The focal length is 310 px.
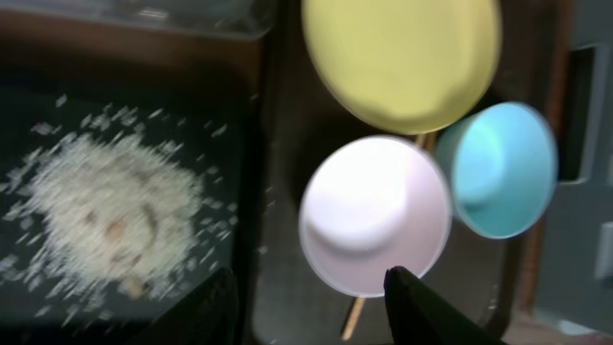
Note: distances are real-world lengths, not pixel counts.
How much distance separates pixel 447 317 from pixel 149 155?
0.713 ft

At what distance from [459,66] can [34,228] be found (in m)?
0.36

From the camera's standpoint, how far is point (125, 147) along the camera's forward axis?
0.711 ft

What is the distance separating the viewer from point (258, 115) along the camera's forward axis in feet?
0.81

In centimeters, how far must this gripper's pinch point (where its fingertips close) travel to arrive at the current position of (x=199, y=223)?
16.4

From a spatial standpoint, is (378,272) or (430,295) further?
(378,272)

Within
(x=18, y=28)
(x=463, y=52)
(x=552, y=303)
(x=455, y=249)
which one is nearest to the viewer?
(x=18, y=28)

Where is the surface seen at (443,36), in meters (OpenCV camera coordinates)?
(0.126, -0.127, 0.288)

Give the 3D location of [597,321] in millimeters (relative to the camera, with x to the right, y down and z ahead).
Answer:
(287, 148, 307)

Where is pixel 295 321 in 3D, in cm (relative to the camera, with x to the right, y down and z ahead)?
(-1.2, 12.9, 26.9)

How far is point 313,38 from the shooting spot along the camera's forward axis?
9.52 inches

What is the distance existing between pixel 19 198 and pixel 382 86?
279 mm

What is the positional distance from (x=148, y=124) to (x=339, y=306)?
219 mm

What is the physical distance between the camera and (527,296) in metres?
0.36

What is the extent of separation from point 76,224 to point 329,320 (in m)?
0.21

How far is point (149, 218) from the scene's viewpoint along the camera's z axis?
0.709ft

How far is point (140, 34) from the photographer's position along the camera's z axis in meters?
0.22

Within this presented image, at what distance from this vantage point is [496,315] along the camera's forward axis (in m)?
0.34

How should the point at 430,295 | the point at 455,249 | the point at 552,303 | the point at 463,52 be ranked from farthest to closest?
1. the point at 552,303
2. the point at 455,249
3. the point at 463,52
4. the point at 430,295

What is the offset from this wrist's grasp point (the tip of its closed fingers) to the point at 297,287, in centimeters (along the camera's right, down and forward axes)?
(-0.9, 6.4, 17.2)

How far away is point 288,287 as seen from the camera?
0.868ft

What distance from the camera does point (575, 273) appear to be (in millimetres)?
326

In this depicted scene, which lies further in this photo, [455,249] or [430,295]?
[455,249]

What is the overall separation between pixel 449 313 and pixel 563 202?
37.5 cm

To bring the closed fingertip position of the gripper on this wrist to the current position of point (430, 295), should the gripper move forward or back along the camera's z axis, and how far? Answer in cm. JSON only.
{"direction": "back", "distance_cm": 2.3}

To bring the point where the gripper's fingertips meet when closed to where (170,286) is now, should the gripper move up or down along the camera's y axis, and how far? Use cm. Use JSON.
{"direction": "down", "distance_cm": 5.2}

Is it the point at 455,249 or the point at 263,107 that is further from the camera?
the point at 455,249
